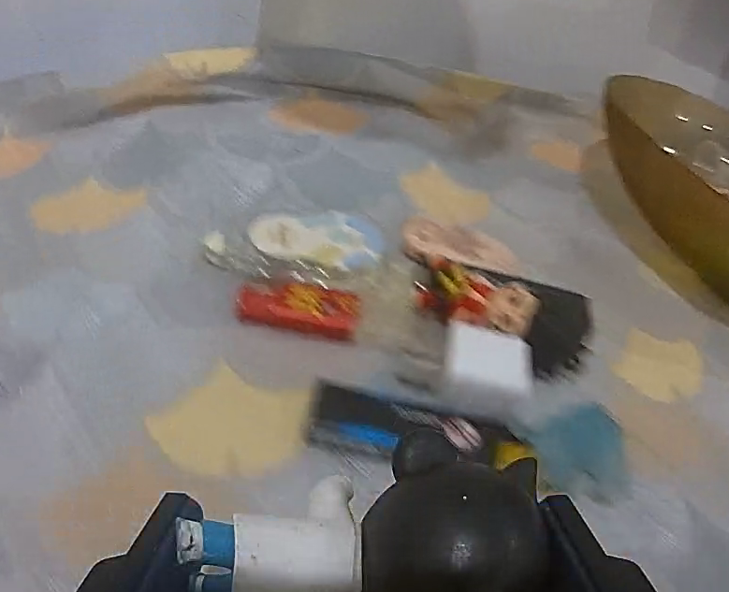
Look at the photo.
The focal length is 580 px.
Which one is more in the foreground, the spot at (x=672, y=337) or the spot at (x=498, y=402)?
The spot at (x=498, y=402).

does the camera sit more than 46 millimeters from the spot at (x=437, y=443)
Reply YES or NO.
YES.

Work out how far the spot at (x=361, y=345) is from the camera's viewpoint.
219 millimeters.

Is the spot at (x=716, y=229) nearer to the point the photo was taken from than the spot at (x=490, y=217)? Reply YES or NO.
YES.

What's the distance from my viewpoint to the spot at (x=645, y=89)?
376 millimeters.

